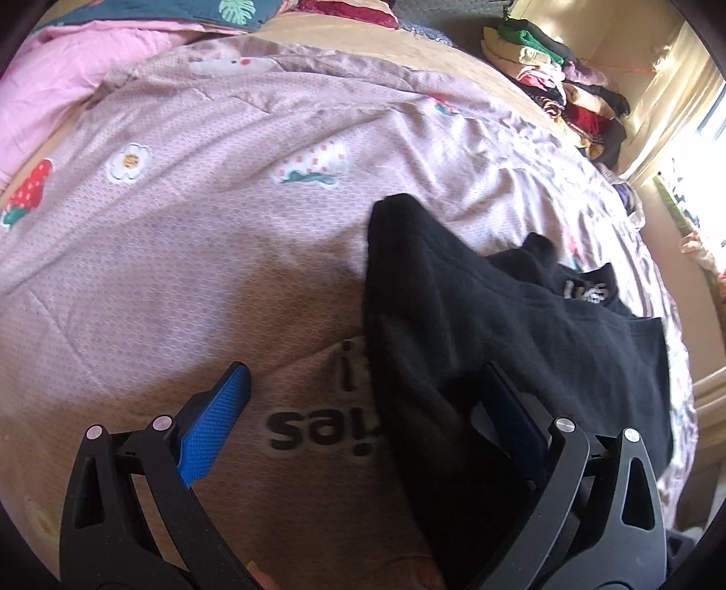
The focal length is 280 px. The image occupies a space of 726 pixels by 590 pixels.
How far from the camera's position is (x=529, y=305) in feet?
0.48

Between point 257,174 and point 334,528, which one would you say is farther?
point 257,174

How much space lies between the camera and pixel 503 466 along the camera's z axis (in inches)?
3.01

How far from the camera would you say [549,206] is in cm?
27.0

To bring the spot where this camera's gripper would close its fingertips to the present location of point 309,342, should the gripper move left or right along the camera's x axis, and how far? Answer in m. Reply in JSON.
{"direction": "left", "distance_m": 0.024}

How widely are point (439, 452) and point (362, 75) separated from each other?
0.37 metres

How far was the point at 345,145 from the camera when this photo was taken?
0.638 feet

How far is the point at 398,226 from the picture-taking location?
0.11 metres

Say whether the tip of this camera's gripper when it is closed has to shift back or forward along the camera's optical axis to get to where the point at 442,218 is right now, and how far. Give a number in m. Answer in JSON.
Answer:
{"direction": "forward", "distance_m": 0.063}

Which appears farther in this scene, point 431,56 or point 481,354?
point 431,56

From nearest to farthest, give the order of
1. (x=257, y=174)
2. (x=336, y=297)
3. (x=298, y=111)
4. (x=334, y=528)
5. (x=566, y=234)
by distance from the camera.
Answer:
(x=334, y=528)
(x=336, y=297)
(x=257, y=174)
(x=298, y=111)
(x=566, y=234)

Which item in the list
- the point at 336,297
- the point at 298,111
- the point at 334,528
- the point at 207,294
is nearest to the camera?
the point at 334,528

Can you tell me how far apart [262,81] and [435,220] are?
25.1cm

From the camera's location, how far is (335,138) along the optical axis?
0.636 ft

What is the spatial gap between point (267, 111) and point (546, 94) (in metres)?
1.55

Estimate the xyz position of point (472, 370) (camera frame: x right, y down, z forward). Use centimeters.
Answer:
(4.7, 3.4, 10.8)

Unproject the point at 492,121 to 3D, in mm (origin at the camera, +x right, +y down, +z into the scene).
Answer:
(209, -269, 356)

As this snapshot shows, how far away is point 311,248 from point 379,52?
0.64 m

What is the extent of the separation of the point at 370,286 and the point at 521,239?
6.97 inches

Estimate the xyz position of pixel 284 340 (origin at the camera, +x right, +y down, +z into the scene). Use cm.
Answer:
(-3.5, 2.3, 12.0)

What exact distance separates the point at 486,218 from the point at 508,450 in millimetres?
181

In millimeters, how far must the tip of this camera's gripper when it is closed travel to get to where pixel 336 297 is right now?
34

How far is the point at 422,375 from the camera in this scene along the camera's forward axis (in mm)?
98

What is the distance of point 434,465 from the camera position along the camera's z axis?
0.08 meters

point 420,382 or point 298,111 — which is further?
point 298,111

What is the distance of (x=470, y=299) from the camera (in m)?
0.12

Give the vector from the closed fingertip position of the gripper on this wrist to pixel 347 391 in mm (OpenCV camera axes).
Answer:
(-6, 11, -11)
